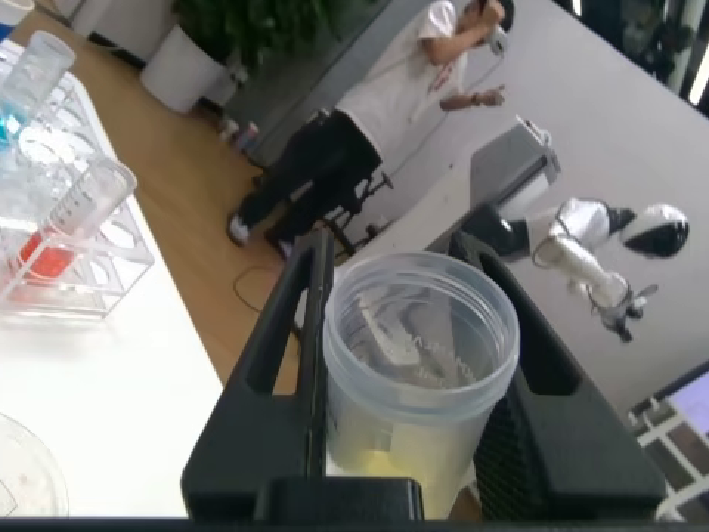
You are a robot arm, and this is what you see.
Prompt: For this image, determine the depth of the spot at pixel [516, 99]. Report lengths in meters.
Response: 3.21 meters

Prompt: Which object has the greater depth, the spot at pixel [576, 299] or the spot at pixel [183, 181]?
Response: The spot at pixel [576, 299]

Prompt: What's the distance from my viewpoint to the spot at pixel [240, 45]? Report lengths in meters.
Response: 2.81 meters

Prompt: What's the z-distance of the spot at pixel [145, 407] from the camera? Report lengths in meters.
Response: 0.36 meters

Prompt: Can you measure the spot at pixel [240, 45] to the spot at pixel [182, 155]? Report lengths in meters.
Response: 0.77 meters

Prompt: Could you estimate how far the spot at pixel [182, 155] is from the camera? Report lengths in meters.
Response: 2.62 meters

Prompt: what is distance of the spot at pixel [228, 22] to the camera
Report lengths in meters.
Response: 2.56 meters

